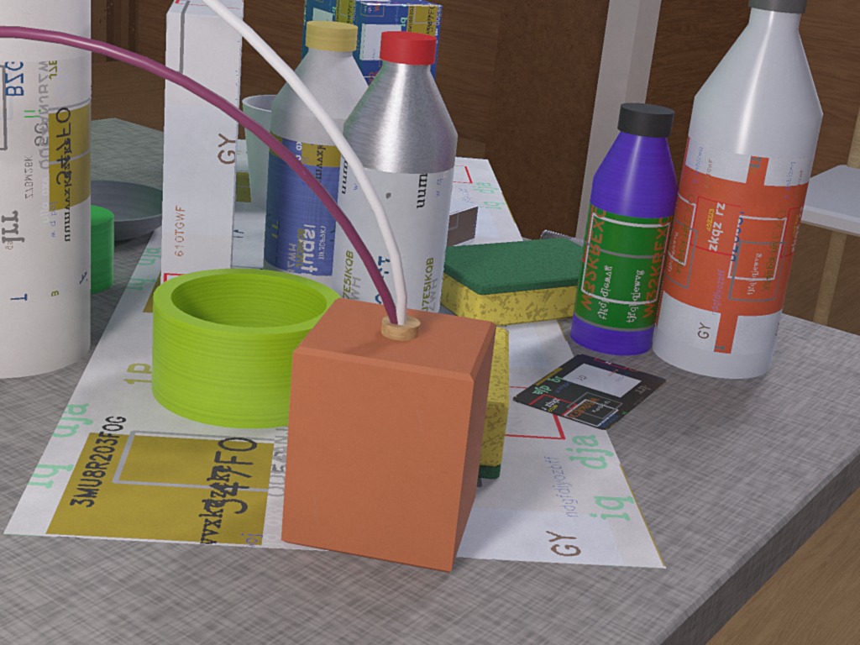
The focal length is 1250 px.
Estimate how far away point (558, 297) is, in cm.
76.3
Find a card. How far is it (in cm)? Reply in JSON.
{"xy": [590, 391], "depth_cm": 66.8}
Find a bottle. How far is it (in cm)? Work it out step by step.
Position in the image: (627, 236)
Edges: (609, 354), (647, 104)
Span in pixels = sqrt((647 - 609)^2 + (354 - 104)^2) = 253 px
Real span ≈ 14.3 cm
Depth = focal length * real span / span in pixels = 1250 * 14.3 / 253 = 70.7 cm
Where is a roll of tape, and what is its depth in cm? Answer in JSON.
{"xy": [232, 357], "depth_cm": 57.5}
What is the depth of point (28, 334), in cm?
61.3
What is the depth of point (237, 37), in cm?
62.8
